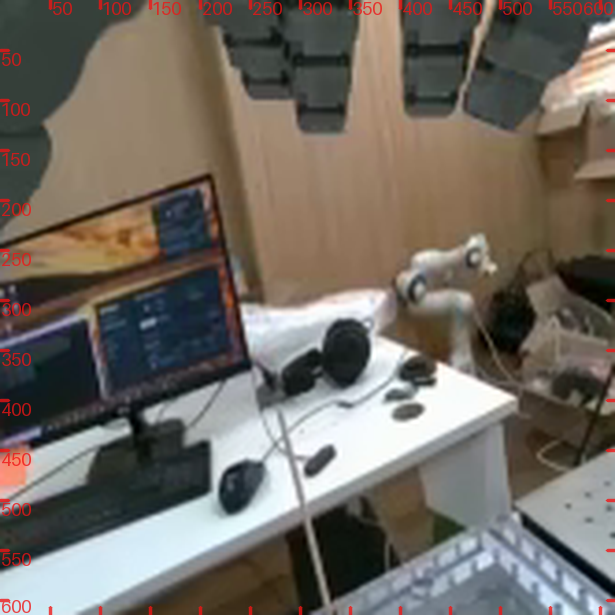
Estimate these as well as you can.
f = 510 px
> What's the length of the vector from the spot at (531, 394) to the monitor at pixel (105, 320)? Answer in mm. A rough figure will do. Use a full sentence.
In the real scene, the spot at (531, 394) and the monitor at pixel (105, 320) are separated by 2112 mm, point to point.
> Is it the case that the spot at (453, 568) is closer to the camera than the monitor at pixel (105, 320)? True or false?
true
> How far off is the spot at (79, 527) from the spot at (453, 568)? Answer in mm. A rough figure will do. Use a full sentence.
Measured in 3D, the distance from the spot at (453, 568) to the spot at (79, 527) is 636 mm.
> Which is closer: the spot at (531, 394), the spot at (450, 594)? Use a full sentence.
Between the spot at (531, 394) and the spot at (450, 594), the one more in the foreground is the spot at (450, 594).
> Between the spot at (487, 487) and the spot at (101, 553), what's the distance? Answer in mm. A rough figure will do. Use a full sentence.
The vector from the spot at (487, 487) to the spot at (101, 553) has a length of 629 mm.
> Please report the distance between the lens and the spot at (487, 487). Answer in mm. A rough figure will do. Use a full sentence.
Seen from the camera, the spot at (487, 487) lies at a depth of 859 mm.
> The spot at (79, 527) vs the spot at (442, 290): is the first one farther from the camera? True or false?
false
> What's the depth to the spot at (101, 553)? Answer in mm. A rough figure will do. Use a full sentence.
Measured from the camera, the spot at (101, 553) is 775 mm away.
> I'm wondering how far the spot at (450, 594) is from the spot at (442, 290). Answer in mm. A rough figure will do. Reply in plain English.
Straight-line distance, the spot at (442, 290) to the spot at (450, 594): 2473 mm.
